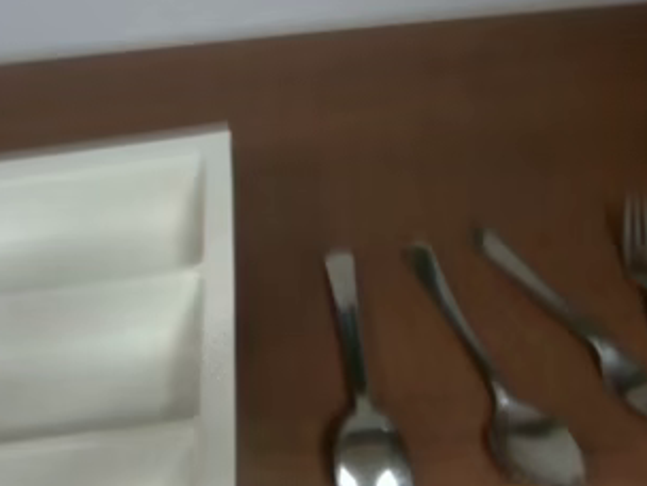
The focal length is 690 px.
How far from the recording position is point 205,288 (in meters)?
0.393

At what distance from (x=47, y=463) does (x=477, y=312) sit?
0.260 m

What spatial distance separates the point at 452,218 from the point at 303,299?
0.119 m

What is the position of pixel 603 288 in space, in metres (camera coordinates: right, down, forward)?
(0.175, 0.029, 0.430)

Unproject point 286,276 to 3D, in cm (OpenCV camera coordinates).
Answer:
(-2.4, 2.2, 45.8)

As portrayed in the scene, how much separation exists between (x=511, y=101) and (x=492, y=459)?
302 millimetres

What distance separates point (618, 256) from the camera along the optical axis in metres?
0.445

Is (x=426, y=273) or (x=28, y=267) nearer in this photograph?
(x=426, y=273)

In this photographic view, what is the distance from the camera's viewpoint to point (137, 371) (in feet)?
1.370

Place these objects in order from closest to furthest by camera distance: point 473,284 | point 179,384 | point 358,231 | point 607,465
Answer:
point 607,465 < point 179,384 < point 473,284 < point 358,231

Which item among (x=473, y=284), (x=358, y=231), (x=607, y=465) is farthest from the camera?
(x=358, y=231)

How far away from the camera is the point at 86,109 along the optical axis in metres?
0.593

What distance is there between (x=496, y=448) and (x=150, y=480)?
18.5 cm

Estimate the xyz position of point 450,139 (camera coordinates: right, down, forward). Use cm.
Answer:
(9.6, -7.8, 53.0)

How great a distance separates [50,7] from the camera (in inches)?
24.50

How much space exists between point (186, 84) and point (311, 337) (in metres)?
0.287

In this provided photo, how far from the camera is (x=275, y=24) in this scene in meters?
0.642

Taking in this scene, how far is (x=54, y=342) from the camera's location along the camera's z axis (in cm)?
43.3

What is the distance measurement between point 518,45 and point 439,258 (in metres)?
0.248

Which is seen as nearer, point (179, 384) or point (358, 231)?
point (179, 384)

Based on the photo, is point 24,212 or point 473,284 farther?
point 24,212

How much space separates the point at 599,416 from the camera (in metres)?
0.375

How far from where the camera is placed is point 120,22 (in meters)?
0.635
